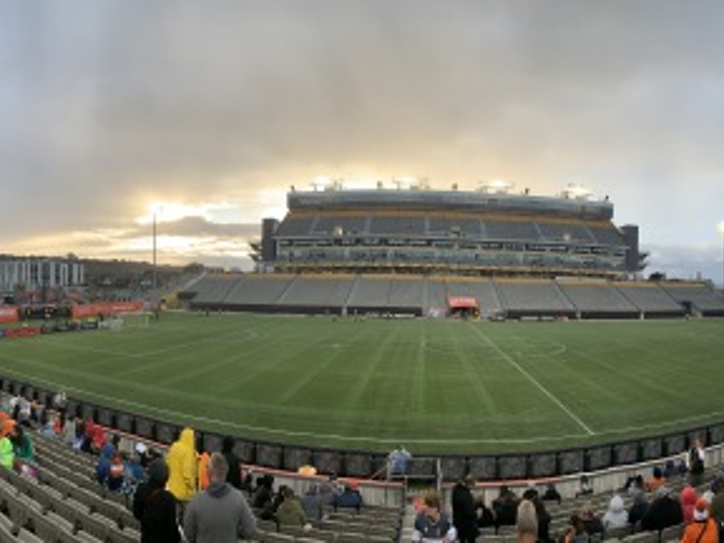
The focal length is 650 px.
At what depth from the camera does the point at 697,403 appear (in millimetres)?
23079

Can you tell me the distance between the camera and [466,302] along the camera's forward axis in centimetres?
7607

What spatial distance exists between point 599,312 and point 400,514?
7083 centimetres

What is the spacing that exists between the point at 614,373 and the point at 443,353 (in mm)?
10186

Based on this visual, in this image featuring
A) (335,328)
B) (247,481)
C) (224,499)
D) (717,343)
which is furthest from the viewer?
(335,328)

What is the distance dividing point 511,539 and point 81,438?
38.4 ft

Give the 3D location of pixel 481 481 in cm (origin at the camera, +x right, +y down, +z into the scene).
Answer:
(277, 483, 1470)

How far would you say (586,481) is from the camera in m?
14.5

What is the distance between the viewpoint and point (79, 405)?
838 inches

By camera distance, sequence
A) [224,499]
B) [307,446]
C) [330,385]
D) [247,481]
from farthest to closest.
[330,385] → [307,446] → [247,481] → [224,499]

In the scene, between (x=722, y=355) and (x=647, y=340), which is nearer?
(x=722, y=355)

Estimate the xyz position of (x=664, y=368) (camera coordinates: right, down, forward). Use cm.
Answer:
(1522, 487, 3147)

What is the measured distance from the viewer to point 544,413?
2185cm

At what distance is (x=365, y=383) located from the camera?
2693cm

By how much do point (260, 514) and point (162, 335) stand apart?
38307 millimetres

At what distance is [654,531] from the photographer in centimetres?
813

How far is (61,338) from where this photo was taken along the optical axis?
151 ft

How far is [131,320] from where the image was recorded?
204 ft

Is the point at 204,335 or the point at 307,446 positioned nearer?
the point at 307,446

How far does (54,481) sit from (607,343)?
39.4 m

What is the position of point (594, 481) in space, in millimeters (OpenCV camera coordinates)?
(5418, 4882, 14684)

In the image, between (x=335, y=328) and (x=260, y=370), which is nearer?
(x=260, y=370)

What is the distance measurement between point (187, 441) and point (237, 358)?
85.0 feet
